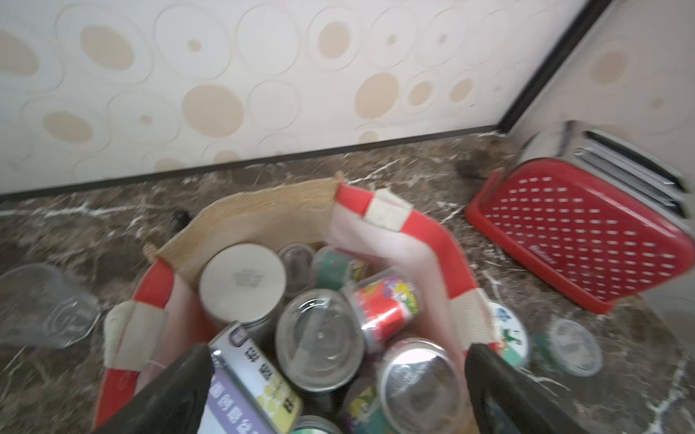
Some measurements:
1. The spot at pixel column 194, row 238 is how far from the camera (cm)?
Approx. 21 cm
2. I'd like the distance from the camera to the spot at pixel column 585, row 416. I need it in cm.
Approx. 40 cm
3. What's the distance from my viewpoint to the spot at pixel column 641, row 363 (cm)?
Approx. 46 cm
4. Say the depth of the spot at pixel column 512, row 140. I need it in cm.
Approx. 78 cm
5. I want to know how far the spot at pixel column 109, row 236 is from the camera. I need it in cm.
Approx. 42 cm
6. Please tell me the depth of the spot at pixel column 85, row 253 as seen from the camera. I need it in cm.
Approx. 40 cm
